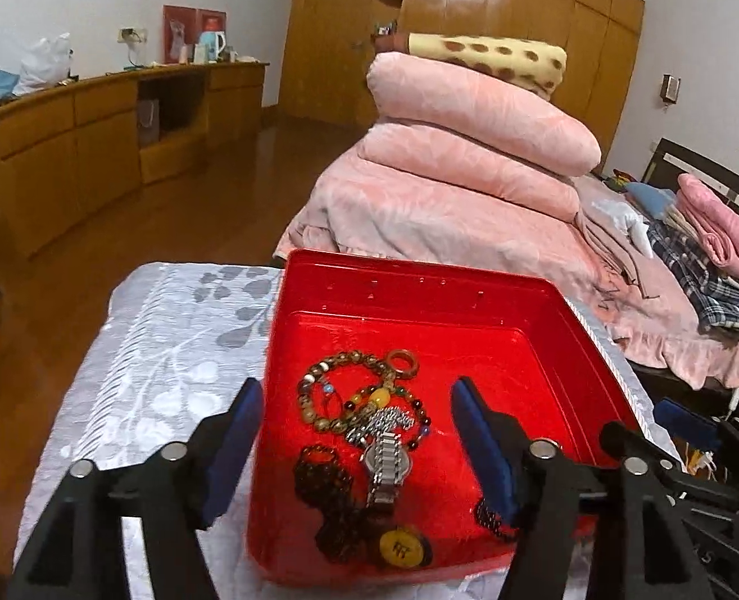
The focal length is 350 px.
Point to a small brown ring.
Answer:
(404, 362)

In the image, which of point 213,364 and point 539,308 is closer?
point 213,364

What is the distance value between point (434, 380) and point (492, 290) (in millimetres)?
101

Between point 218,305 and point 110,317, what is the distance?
0.356ft

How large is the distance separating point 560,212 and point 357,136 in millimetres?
2526

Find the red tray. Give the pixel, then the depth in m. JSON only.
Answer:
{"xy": [414, 297], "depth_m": 0.303}

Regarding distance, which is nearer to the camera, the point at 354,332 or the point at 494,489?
the point at 494,489

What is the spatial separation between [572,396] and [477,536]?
15.2cm

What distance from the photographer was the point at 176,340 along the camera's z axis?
0.25 m

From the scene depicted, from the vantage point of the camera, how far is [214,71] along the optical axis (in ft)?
5.18

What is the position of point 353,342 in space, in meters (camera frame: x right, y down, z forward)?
(-0.013, 0.036, 0.291)

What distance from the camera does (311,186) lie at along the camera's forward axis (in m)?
1.81

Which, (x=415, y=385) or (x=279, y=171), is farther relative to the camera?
(x=279, y=171)

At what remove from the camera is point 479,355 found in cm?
30.7

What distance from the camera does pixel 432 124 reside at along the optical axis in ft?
2.57

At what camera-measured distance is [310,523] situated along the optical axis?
16.5cm

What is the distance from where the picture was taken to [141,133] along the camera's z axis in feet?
4.24

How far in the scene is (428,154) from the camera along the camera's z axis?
0.79 metres

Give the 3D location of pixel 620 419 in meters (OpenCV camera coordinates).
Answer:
(0.187, 0.090, 0.196)
